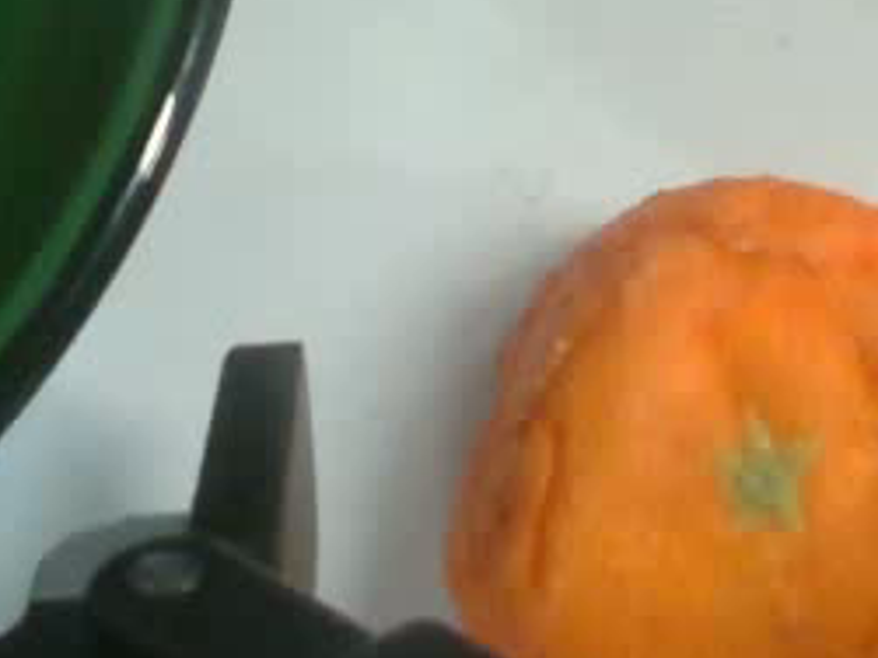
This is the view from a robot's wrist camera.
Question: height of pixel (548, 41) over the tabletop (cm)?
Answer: 0.0

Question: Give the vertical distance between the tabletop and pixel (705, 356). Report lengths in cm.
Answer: 4.7

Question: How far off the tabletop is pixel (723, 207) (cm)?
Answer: 4.4

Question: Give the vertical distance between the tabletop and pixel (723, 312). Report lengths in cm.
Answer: 4.7

